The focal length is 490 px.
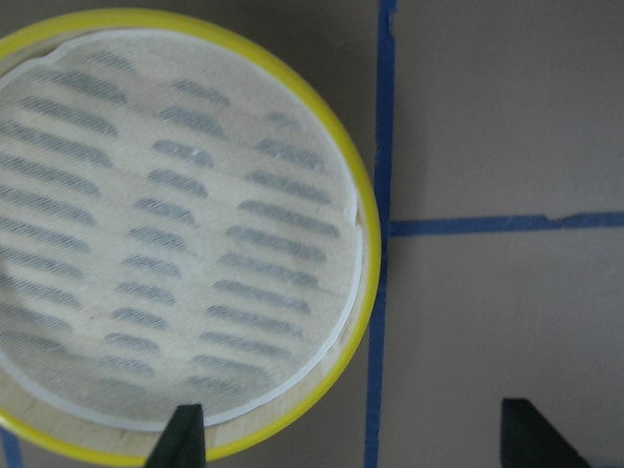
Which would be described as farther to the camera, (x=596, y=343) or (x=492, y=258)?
(x=596, y=343)

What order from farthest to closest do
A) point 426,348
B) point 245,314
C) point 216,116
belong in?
point 426,348, point 245,314, point 216,116

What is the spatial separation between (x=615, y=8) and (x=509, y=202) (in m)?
0.112

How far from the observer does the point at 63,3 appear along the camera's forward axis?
0.729 feet

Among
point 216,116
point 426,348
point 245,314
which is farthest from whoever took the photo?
point 426,348

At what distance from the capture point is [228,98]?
23.5cm

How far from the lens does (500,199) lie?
270 millimetres

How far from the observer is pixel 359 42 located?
9.58 inches

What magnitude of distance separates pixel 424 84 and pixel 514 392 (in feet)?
0.637

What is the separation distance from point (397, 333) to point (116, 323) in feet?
0.506

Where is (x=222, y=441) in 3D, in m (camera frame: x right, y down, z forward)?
(-0.050, 0.116, 0.274)

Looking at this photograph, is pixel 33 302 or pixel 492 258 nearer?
pixel 33 302

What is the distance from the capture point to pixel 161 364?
26.3cm

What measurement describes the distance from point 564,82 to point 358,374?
19.7cm

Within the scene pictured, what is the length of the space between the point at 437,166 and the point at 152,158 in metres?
0.147

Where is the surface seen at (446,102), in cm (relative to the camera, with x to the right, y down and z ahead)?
(7.0, -6.9, 25.6)

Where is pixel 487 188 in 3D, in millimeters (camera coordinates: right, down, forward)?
(96, -25, 268)

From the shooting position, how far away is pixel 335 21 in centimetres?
23.9

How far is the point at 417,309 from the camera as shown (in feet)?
0.920

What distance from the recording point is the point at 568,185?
27.2 cm

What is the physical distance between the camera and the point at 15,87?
0.745 feet

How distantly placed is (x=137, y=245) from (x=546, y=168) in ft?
0.728
